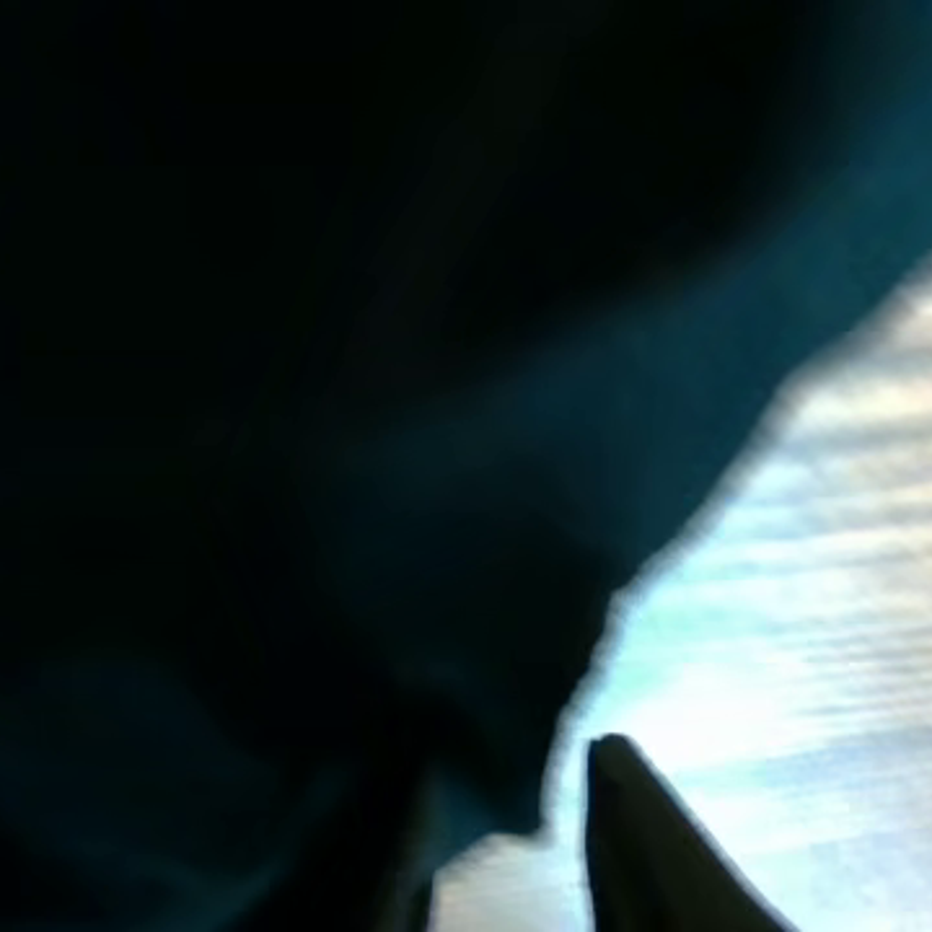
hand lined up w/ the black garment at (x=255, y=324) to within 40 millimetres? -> No
